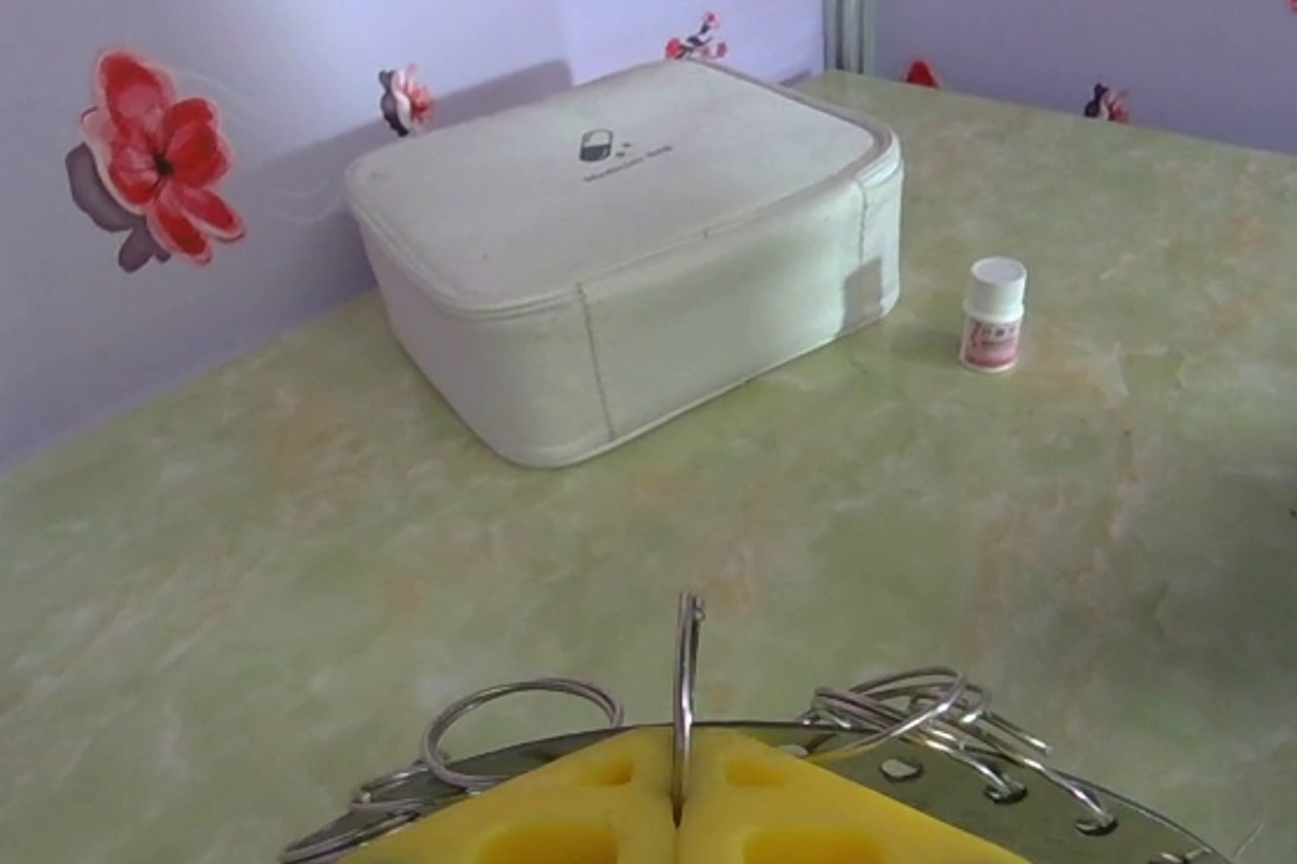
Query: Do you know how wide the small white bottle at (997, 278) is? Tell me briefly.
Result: About 1.1 inches across.
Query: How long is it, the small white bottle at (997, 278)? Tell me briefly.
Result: close to 2.2 inches
